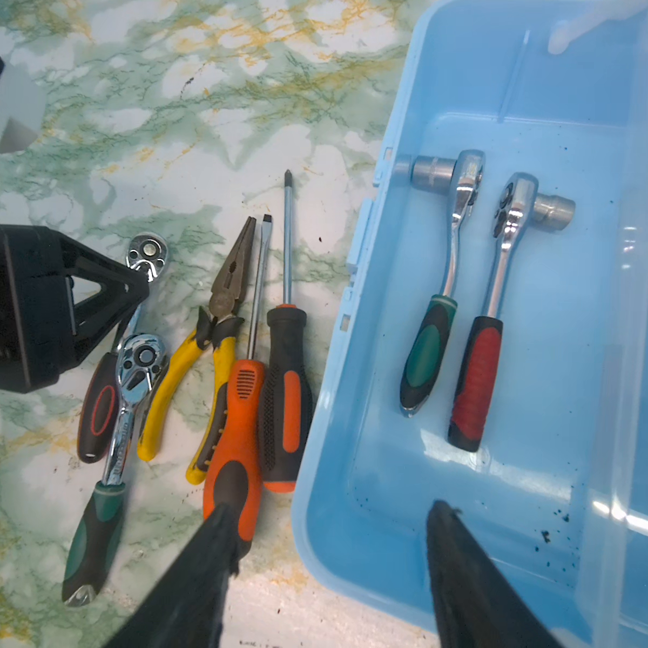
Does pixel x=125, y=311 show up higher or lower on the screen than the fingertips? higher
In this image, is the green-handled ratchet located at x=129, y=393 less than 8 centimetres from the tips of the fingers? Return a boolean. false
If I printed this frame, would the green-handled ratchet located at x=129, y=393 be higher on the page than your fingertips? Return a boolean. true
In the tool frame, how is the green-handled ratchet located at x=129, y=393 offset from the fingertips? 12.6 centimetres to the left / 5.9 centimetres down / 12.6 centimetres forward
